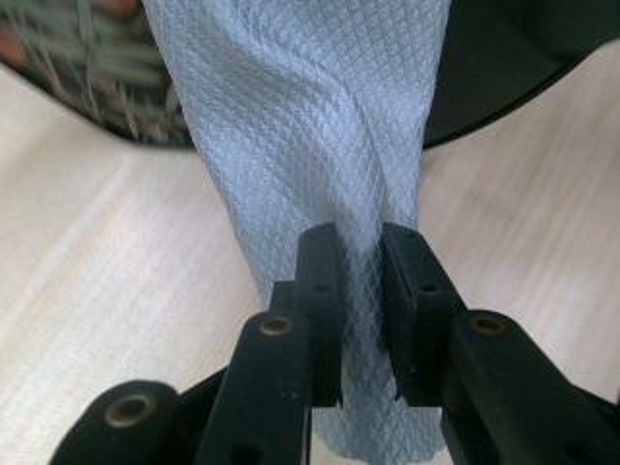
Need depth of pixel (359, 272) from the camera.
9.1 cm

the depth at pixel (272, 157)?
9.6 cm

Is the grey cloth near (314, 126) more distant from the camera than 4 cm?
yep

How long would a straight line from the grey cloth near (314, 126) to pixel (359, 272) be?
3.3 cm

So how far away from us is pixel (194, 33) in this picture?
8.6 cm

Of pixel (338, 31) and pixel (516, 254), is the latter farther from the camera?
yep

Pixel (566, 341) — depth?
17.2 cm

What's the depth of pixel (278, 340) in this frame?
6.3 cm

